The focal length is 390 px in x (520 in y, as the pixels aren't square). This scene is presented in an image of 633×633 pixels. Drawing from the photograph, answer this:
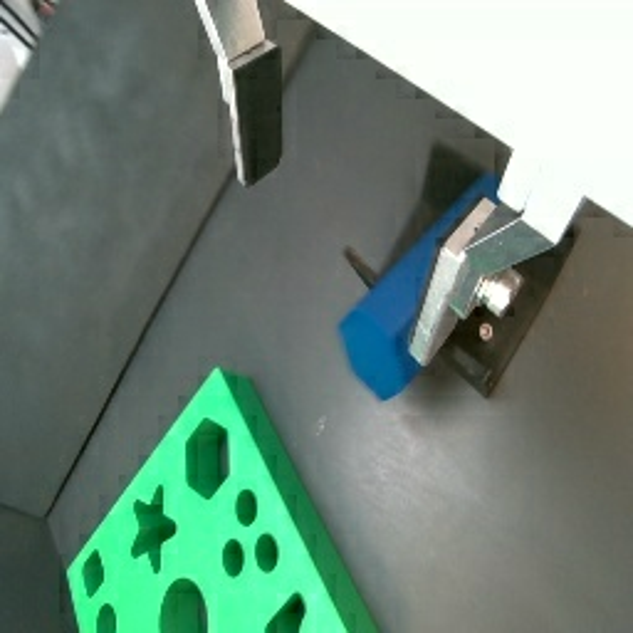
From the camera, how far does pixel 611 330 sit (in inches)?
10.79

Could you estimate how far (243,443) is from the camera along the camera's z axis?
12.91 inches

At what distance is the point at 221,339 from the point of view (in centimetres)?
42.2

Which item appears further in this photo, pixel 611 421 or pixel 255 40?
pixel 611 421

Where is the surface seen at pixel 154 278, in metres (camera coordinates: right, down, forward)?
(-0.183, -0.037, 0.457)

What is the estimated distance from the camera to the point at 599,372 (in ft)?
0.89

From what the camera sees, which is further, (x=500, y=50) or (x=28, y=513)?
(x=28, y=513)

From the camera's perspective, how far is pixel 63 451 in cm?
47.2

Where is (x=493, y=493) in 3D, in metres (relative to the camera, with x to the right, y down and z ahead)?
(0.138, 0.097, 0.287)

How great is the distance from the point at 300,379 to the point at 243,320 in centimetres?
8.6

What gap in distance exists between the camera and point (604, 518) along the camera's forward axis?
0.842ft

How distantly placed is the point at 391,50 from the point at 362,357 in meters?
0.17

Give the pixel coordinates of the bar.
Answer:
[409,307]

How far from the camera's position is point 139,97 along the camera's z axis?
1.358 feet

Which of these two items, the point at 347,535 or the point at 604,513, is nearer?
the point at 604,513

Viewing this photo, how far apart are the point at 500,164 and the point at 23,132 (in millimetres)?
467

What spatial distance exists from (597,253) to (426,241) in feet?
0.47

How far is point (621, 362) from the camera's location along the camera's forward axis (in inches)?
10.57
